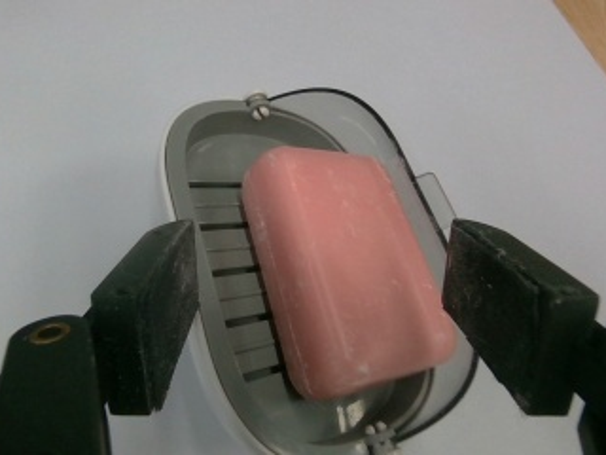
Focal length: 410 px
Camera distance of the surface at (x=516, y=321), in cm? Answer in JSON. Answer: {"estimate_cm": 7.4}
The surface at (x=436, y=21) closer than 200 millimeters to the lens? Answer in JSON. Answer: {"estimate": false}
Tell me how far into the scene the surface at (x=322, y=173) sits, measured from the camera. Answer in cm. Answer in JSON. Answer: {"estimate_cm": 13.2}
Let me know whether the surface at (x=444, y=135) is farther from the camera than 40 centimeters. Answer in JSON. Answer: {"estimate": false}
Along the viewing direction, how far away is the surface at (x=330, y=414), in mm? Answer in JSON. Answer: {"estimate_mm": 118}
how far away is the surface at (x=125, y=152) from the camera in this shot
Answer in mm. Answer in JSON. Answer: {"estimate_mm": 198}
